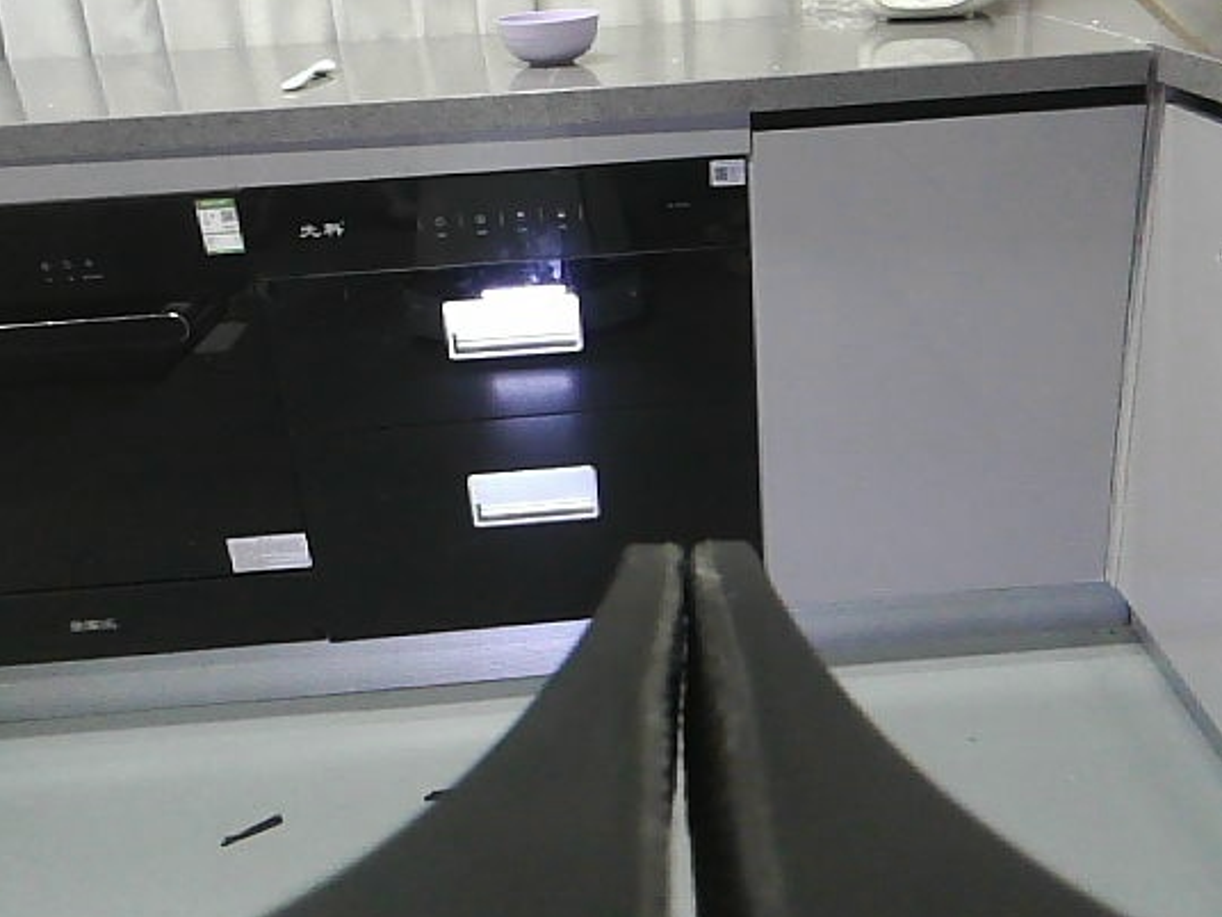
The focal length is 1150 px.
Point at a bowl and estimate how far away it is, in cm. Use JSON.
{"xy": [550, 37], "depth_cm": 140.1}
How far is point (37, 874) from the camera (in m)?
1.33
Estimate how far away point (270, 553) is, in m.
1.49
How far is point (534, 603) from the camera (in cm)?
154.7
